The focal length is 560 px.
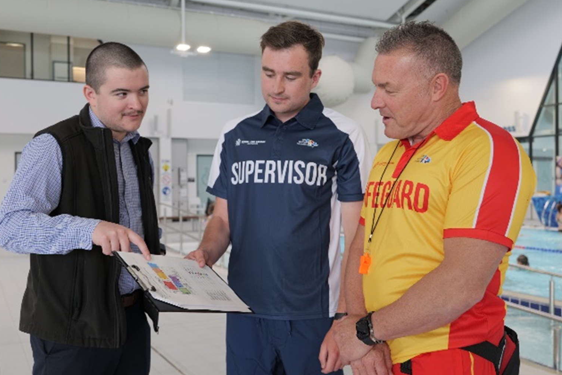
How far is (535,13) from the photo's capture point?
16.6 m

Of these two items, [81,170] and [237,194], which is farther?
[237,194]

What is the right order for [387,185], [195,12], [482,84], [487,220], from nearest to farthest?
[487,220], [387,185], [195,12], [482,84]

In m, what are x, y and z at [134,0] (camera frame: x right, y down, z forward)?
(-3.98, -5.08, 15.16)

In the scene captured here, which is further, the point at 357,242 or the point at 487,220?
the point at 357,242

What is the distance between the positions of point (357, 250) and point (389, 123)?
1.41 feet

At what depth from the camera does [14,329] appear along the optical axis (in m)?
5.25

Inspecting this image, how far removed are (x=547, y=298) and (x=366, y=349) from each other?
21.3 ft

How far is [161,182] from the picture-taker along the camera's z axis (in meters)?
17.3

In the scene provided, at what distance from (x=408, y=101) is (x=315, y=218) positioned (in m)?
0.68

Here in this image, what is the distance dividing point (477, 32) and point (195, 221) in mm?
10055

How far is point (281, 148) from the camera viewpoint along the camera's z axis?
2.08 metres

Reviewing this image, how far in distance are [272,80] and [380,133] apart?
17.9m

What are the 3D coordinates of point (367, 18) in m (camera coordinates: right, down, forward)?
(2.58, -5.01, 16.75)

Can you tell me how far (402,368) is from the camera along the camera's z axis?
152cm

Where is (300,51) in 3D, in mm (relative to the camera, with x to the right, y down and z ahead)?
(68, -482, 1989)

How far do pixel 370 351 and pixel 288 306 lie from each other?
56 centimetres

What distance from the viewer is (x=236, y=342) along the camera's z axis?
2.08 m

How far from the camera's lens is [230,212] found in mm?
2203

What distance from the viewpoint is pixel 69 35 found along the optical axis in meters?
13.7

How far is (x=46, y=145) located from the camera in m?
1.77

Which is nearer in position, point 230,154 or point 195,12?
point 230,154

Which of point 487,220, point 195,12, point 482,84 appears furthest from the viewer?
point 482,84
